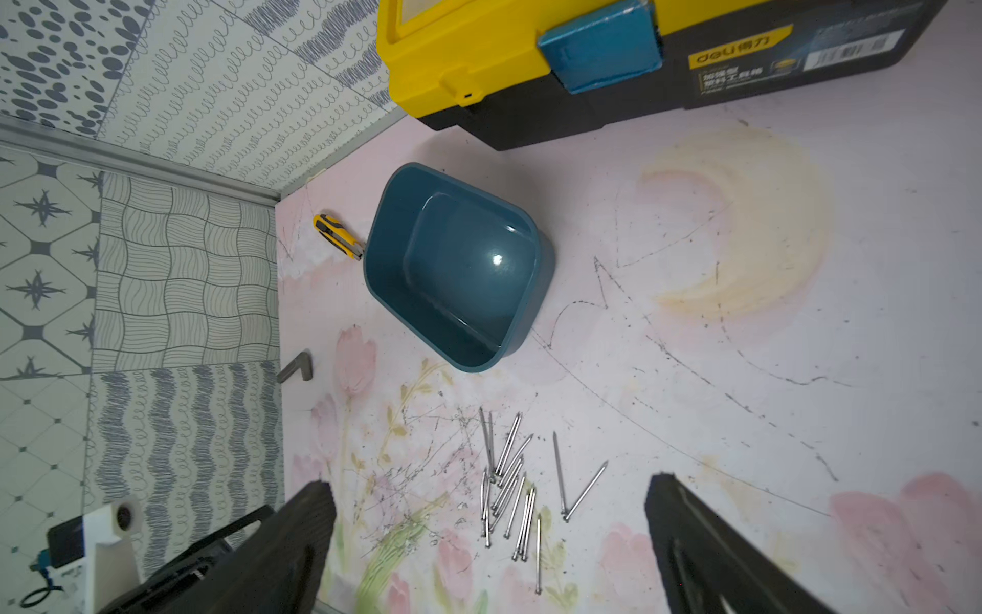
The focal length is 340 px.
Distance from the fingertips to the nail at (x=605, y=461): 28.0 cm.
